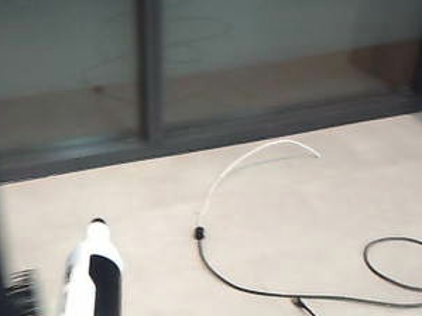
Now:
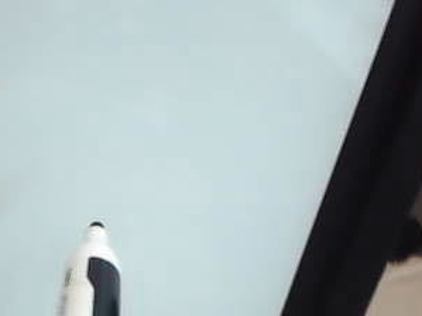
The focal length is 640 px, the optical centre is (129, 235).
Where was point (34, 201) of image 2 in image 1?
out of view
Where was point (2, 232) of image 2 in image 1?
out of view
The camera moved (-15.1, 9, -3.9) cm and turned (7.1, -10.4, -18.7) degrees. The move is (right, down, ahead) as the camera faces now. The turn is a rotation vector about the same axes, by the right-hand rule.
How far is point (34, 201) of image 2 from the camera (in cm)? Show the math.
Same point in image 1: out of view, so can't triangulate
Estimated depth ≈ 32.8 cm
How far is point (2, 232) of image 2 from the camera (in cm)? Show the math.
Same point in image 1: out of view, so can't triangulate
Estimated depth ≈ 33.9 cm
